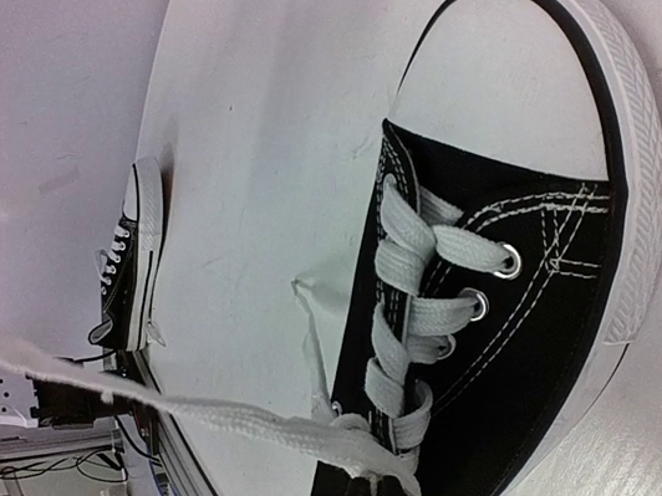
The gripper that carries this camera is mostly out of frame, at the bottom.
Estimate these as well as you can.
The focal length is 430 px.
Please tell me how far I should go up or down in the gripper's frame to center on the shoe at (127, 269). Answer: 9.0 cm down
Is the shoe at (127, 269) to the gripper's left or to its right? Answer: Left
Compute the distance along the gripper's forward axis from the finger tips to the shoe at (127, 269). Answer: Approximately 31.2 cm
